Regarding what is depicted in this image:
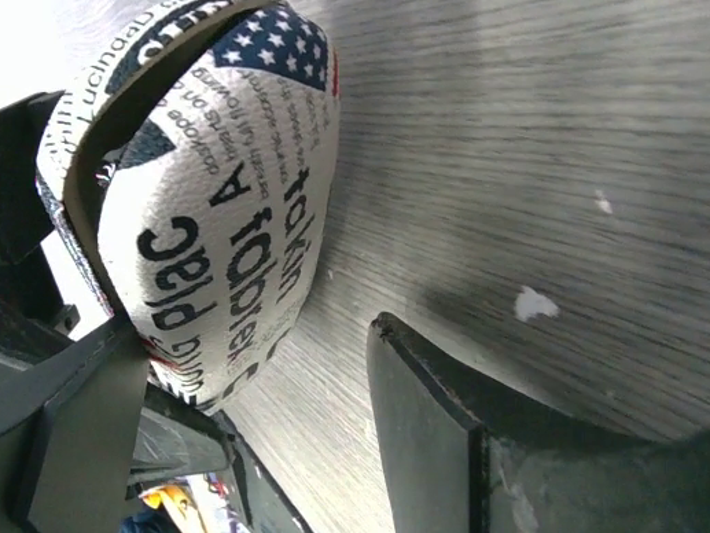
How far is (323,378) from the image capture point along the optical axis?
226 mm

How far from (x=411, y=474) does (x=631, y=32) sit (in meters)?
0.08

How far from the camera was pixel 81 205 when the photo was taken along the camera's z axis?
0.359 feet

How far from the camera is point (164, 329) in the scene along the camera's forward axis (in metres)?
0.12

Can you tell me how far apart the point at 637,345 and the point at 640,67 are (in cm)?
4.2

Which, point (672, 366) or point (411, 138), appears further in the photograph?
point (411, 138)

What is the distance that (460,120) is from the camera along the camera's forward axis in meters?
0.12

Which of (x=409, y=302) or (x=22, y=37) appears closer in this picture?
(x=409, y=302)

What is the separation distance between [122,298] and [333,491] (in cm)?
17.5

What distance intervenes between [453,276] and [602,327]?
36mm

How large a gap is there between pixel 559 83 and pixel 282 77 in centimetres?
4.5

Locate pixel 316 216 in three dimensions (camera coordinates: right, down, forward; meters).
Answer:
(-0.009, -0.012, 0.137)

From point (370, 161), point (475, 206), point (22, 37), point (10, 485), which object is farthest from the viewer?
point (22, 37)

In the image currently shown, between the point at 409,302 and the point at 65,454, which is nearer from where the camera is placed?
the point at 65,454

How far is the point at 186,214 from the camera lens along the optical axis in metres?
0.10

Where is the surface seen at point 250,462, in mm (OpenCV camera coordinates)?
(-71, 132, 399)

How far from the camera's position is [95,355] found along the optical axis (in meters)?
0.10

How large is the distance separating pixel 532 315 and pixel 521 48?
0.05 m

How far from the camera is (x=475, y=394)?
0.09 m

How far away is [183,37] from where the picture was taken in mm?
102

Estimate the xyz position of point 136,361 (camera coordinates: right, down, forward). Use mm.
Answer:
(-49, 22, 129)

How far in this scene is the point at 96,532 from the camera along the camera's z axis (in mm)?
99

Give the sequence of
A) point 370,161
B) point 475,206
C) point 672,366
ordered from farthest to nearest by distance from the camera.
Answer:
point 370,161 > point 475,206 > point 672,366
